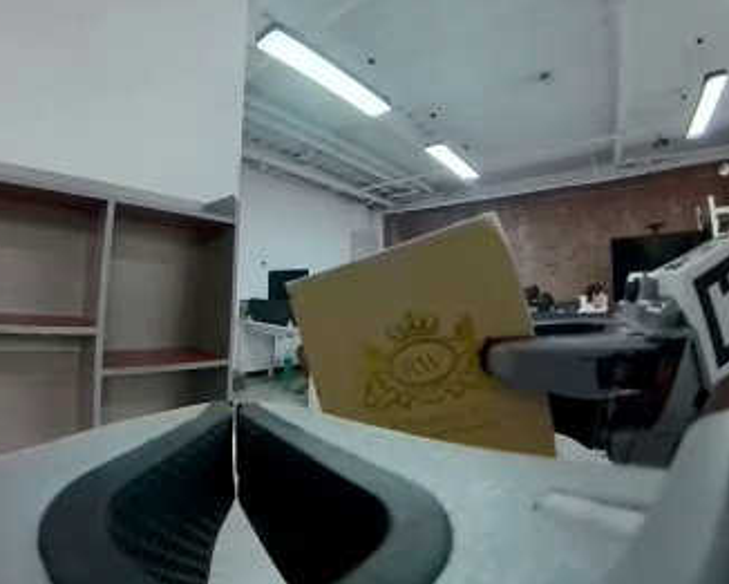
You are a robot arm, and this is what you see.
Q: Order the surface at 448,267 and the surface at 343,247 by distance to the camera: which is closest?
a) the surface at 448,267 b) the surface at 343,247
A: a
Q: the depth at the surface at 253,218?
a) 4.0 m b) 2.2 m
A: a
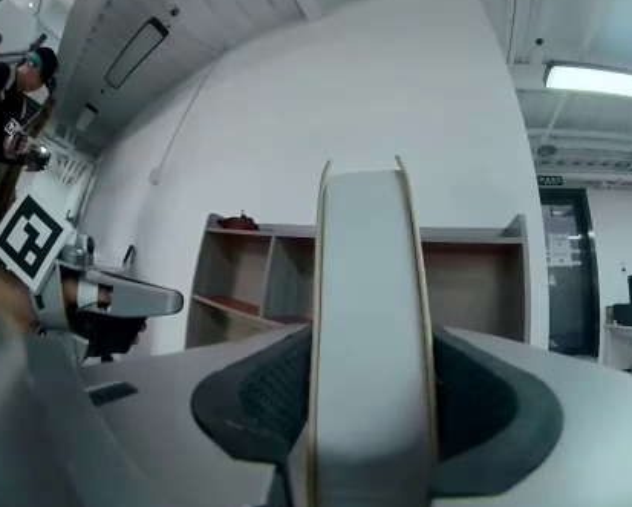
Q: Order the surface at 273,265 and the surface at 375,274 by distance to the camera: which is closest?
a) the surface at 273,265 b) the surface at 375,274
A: b
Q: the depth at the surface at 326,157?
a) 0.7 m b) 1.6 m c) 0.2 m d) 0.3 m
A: a
